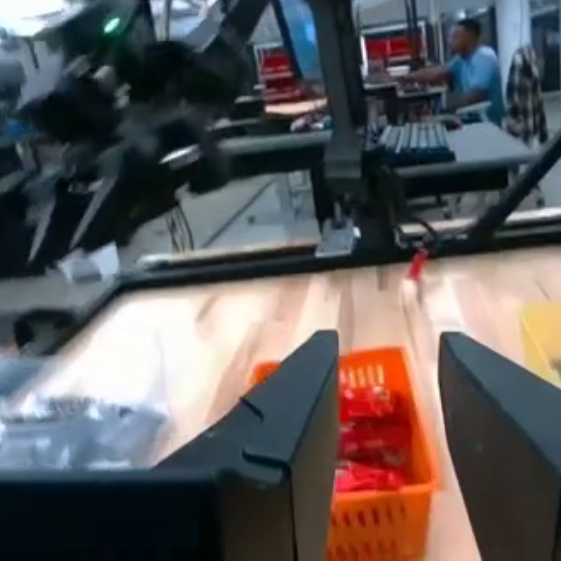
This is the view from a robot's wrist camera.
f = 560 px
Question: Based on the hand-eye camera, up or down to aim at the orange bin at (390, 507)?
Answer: Down.

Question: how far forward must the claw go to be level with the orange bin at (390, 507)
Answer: Approximately 120 mm.

